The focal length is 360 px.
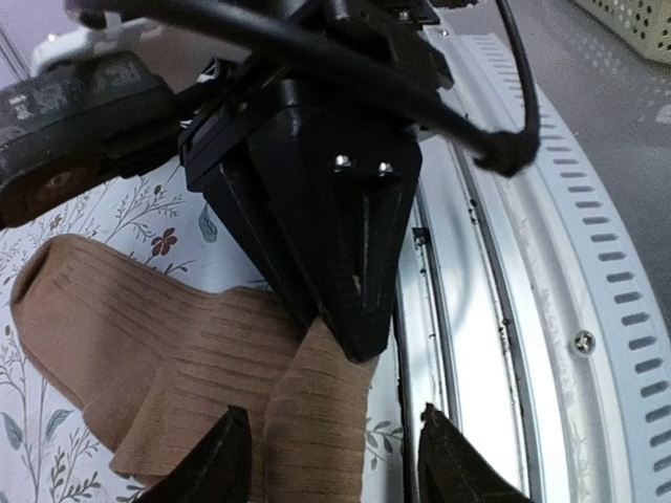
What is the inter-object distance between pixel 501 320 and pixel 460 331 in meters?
0.02

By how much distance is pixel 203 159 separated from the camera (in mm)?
121

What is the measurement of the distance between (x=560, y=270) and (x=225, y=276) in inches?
6.17

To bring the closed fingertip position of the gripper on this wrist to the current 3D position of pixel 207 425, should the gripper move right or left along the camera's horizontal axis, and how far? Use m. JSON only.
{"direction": "left", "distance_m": 0.043}

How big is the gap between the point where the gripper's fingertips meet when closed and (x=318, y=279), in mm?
44

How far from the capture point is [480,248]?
6.11 inches

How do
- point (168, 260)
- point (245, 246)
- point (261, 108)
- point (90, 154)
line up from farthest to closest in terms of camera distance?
1. point (168, 260)
2. point (245, 246)
3. point (261, 108)
4. point (90, 154)

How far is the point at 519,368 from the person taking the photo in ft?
0.40

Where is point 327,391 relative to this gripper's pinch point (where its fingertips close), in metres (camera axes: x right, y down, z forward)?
(-0.002, -0.009, 0.006)

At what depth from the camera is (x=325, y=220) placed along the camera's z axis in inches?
3.80

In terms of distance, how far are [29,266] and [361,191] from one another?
0.695 ft

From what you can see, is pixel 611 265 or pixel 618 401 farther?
pixel 611 265

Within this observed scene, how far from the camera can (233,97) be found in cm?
10.6

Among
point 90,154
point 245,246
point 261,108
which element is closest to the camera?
point 90,154

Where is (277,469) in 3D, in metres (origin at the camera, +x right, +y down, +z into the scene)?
(-0.016, 0.065, 0.089)

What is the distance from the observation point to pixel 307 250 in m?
0.10

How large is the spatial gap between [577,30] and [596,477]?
0.40 m

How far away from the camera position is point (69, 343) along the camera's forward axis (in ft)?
0.47

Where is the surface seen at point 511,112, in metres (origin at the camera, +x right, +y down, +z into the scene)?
(0.117, -0.088, 0.203)

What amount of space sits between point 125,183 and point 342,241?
19.8 cm

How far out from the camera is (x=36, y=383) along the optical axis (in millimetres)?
145

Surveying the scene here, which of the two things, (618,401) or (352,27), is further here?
(618,401)

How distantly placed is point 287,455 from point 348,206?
0.08 meters

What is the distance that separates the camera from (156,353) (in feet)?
0.45

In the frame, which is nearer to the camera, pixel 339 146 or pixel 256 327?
pixel 339 146

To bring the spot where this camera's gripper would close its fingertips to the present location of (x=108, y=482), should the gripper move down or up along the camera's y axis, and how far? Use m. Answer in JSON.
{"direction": "down", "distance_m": 0.054}

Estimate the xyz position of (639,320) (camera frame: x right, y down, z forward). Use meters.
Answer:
(0.138, 0.033, 0.118)
